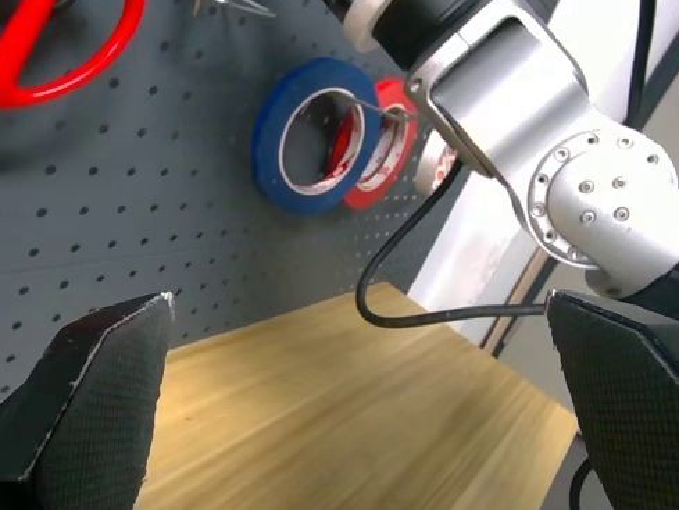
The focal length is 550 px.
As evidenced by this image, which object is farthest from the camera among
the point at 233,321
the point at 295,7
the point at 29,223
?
the point at 233,321

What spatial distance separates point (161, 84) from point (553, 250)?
0.213 metres

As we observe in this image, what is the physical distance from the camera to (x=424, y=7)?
0.212m

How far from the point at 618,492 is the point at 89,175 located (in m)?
0.280

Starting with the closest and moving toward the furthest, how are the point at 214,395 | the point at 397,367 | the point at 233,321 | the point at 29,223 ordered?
the point at 29,223
the point at 214,395
the point at 233,321
the point at 397,367

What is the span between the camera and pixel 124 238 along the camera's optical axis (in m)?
0.328

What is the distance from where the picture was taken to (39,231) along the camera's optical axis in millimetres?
280

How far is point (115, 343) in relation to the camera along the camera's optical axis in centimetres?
7.7

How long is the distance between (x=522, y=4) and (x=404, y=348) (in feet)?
1.442

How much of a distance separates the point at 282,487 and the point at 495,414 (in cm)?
27.8

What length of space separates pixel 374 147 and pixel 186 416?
0.836 feet

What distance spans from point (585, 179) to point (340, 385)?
0.330 metres

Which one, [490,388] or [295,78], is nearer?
[295,78]

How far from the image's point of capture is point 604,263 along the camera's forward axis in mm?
220

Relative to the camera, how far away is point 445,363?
0.615 m

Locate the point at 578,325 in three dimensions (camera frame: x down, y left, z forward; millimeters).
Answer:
(12, -42, 97)

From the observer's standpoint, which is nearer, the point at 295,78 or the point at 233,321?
the point at 295,78

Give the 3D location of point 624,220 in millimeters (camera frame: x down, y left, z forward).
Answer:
(-13, -106, 209)

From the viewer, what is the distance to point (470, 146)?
22.2 centimetres

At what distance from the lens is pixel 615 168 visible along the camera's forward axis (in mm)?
209

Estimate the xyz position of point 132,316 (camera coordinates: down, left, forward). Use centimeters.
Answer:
(1.0, 3.2, 8.4)

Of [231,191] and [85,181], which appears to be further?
[231,191]

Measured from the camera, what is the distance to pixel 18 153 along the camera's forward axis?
0.248 metres
